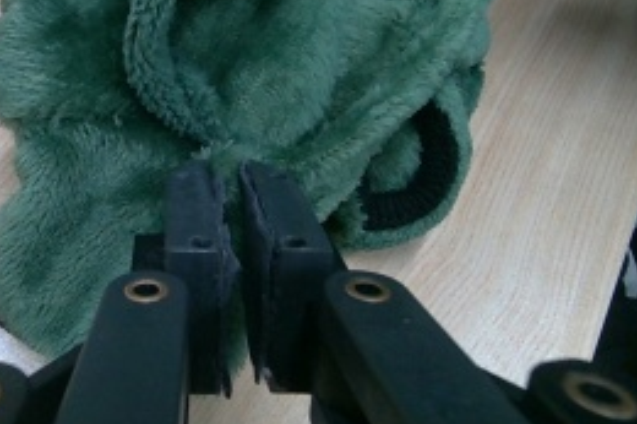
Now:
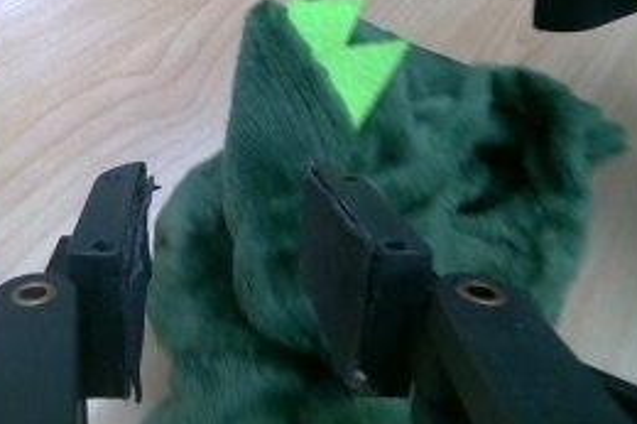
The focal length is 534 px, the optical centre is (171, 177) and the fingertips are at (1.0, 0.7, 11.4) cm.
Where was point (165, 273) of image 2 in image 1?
[7, 29]
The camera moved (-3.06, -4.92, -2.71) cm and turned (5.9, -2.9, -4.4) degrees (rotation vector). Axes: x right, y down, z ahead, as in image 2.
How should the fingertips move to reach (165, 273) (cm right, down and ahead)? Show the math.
Same point in image 1: (7, 29)
Lens distortion: small
Without the rotation = (7, 29) rotated by (-5.9, 2.9, 4.4) degrees = (49, 78)
Shift in y = 78 - 273 = -195 px
Pixels from centre = 78 - 177 = -99 px
Depth = (focal length · move down - pixels from centre · move ahead) / shift = (534 · (-4.92) - (-99) · (-2.71)) / (-195) = (-2627.28 - 268.29) / (-195) = -2895.57 / (-195) = 14.8 cm
Right of the camera = (x - centre x) · depth / focal length = (165 - 171) · 14.8 / 534 = -0.2 cm
Down from the camera = (y - centre y) · depth / focal length = (273 - 177) · 14.8 / 534 = 2.7 cm
From the fingertips = (right, down, depth) - fingertips = (-0.2, 2.7, 14.8) - (1.0, 0.7, 11.4) = (-1.2, 2.0, 3.4) cm
Would closing now pinch that exact spot? no
